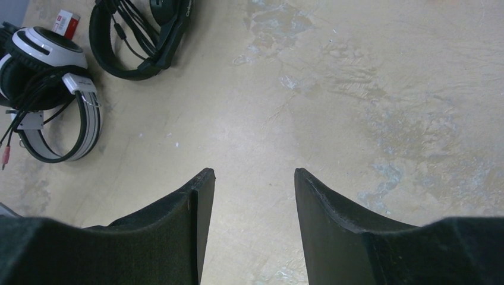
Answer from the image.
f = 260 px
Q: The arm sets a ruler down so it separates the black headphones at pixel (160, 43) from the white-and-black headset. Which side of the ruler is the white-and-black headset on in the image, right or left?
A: Left
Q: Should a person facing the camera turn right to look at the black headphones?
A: Yes
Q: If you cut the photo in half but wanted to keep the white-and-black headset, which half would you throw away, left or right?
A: Right
